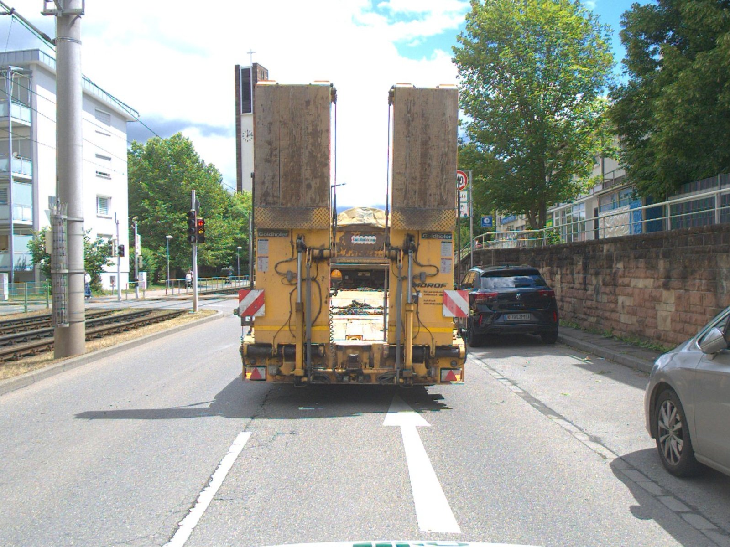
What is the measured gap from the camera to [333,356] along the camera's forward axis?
27.0ft

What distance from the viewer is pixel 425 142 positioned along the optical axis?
8.12 m

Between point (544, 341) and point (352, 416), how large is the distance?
28.0 ft

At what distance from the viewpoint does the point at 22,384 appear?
372 inches

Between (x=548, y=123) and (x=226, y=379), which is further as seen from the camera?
(x=548, y=123)

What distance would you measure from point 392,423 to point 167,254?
58921 mm

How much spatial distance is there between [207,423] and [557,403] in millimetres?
3940

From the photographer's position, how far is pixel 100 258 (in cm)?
4515

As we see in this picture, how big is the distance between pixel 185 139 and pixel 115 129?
552 inches

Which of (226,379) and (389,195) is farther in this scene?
(226,379)

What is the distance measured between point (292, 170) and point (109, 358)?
617 cm

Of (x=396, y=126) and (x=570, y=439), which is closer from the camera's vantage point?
(x=570, y=439)

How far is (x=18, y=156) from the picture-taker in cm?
4432

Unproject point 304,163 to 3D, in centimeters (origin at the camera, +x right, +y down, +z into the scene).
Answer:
(-66, -114, 806)

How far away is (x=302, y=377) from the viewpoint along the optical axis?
8.05m

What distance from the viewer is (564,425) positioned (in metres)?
7.13

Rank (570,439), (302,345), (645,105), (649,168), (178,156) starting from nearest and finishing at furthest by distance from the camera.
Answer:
(570,439)
(302,345)
(649,168)
(645,105)
(178,156)

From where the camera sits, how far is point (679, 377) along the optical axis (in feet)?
17.7

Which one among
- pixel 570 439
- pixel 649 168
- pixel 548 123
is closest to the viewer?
pixel 570 439

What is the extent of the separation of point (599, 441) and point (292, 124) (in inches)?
173

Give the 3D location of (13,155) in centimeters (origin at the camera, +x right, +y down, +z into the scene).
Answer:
(-2037, -651, 4284)

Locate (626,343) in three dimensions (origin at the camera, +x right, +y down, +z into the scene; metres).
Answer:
(4.58, 1.18, 12.87)

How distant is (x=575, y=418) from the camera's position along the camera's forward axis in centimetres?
762
